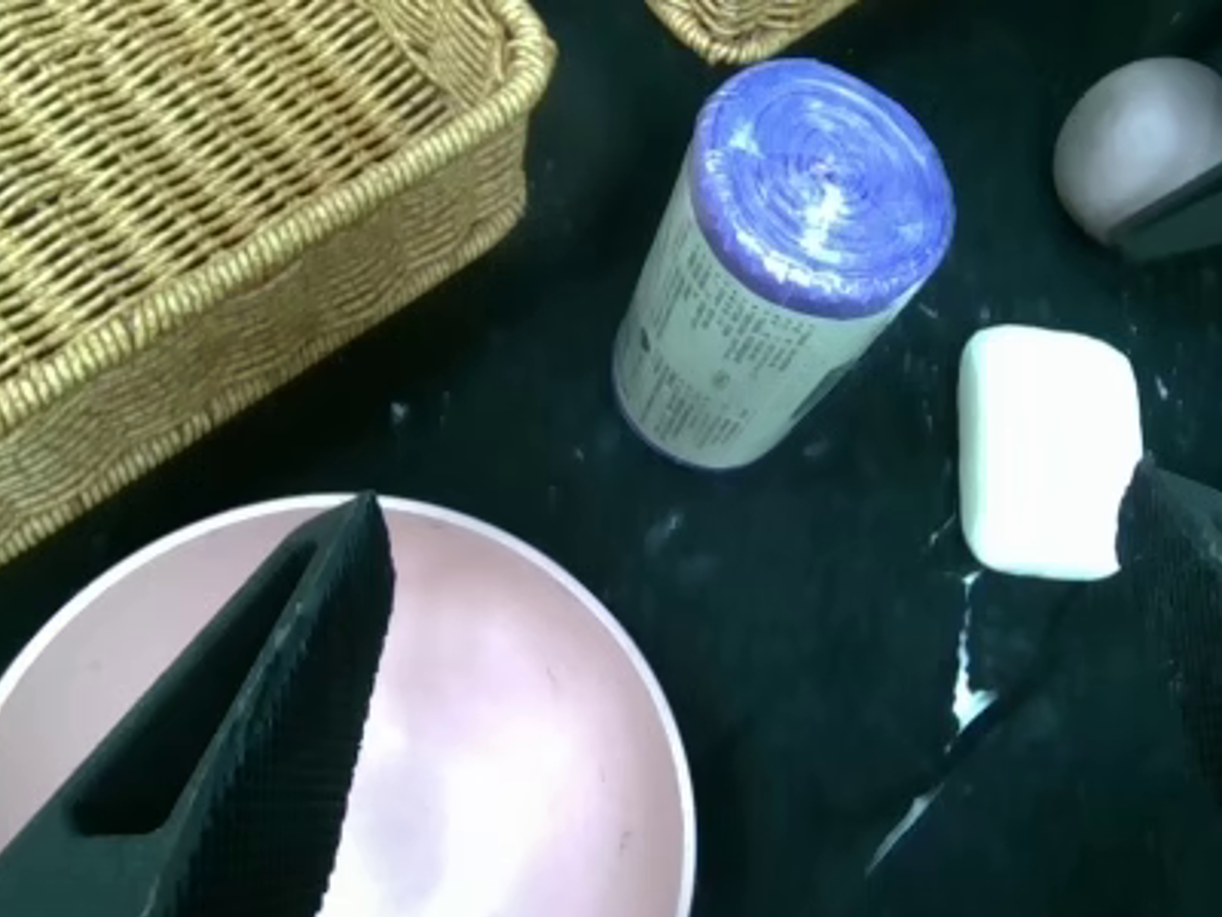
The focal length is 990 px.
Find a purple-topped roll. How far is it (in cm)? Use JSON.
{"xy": [804, 227], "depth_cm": 21.7}
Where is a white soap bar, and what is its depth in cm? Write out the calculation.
Pixel: (1049, 408)
Opposite edges: (1050, 331), (1050, 576)
Span in the image = 576 - 331 = 245 px
Actual span ≈ 8.6 cm
Depth = focal length · actual span / span in the image = 990 · 8.6 / 245 = 34.8 cm
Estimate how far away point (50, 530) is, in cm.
27.0
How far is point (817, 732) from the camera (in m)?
0.30
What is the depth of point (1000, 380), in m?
0.33
